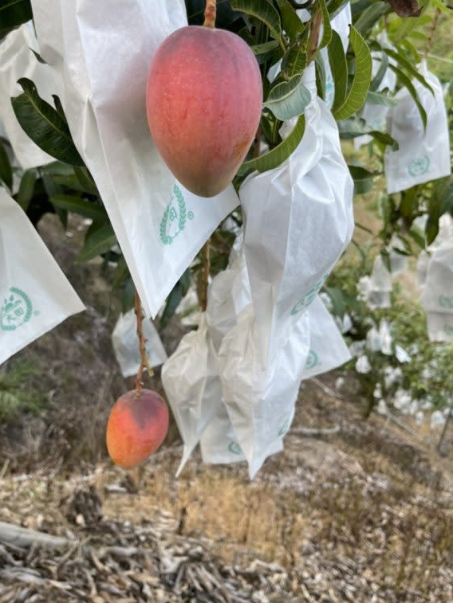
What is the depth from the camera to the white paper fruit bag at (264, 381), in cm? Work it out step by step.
Edges: (283, 320), (251, 479)
Physical size across the line of sight: about 21.2 cm
Size in the image = sqrt((283 - 251)^2 + (479 - 320)^2) = 162 px
Focal length: about 720 px
Depth = focal length * physical size / size in the image = 720 * 21.2 / 162 = 94.2 cm
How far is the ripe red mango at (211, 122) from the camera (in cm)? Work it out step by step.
Edges: (203, 26), (203, 197)
Physical size across the line of sight: about 9.7 cm
Size in the image = 197 - 26 = 171 px
Depth = focal length * physical size / size in the image = 720 * 9.7 / 171 = 40.8 cm
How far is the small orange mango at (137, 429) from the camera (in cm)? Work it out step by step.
Edges: (136, 389), (136, 466)
Physical size across the line of sight: about 9.8 cm
Size in the image = 466 - 389 = 77 px
Depth = focal length * physical size / size in the image = 720 * 9.8 / 77 = 91.6 cm
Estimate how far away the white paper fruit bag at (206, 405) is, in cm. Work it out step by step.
Edges: (203, 315), (233, 463)
Physical size across the line of sight: about 23.9 cm
Size in the image = sqrt((233 - 203)^2 + (463 - 315)^2) = 151 px
Depth = focal length * physical size / size in the image = 720 * 23.9 / 151 = 114.0 cm
